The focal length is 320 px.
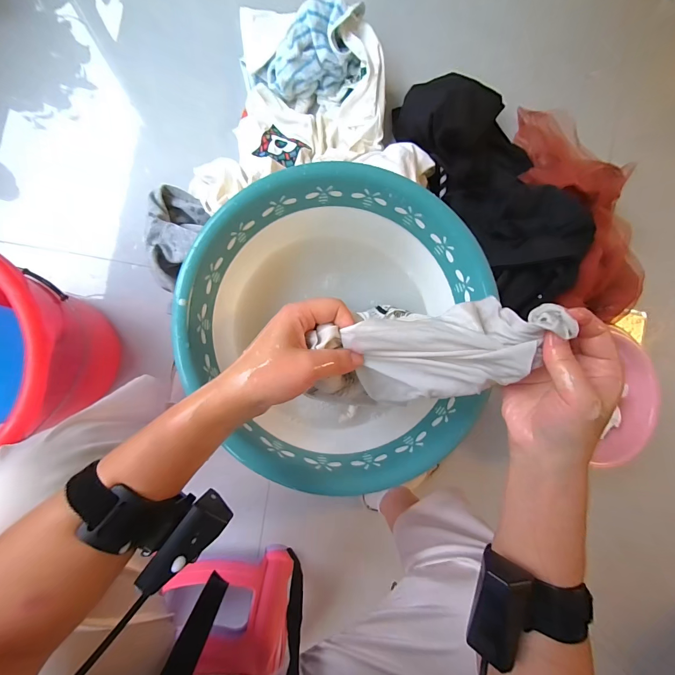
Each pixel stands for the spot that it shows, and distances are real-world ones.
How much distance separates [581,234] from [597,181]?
0.208 meters

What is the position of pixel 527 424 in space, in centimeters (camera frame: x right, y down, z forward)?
(15.0, 6.8, 25.6)

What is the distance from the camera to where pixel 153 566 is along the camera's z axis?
0.229 metres

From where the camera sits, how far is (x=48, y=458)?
25.5cm

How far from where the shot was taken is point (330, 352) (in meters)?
0.244

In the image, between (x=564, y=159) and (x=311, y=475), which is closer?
(x=311, y=475)

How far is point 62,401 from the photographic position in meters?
0.450

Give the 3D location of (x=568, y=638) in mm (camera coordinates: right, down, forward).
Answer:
(170, 222, 239)

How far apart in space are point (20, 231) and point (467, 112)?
1.450 metres

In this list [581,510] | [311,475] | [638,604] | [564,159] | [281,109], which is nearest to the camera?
[581,510]

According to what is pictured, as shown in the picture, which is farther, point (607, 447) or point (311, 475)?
point (607, 447)

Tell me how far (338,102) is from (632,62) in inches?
44.82

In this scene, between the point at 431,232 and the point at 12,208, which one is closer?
the point at 431,232

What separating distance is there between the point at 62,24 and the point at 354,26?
0.999m

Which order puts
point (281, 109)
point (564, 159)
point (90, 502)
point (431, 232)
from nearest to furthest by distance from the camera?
point (90, 502), point (431, 232), point (281, 109), point (564, 159)

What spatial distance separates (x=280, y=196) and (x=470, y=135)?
59.2 cm

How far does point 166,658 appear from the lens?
1.137 feet

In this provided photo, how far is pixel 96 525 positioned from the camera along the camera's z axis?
0.659 ft

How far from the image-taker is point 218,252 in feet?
1.201

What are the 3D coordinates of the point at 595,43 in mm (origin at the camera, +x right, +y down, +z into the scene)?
(871, -993, 1097)

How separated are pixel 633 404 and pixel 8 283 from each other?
115.9 cm

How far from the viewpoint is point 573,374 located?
23.3 cm

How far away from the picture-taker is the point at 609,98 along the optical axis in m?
1.176
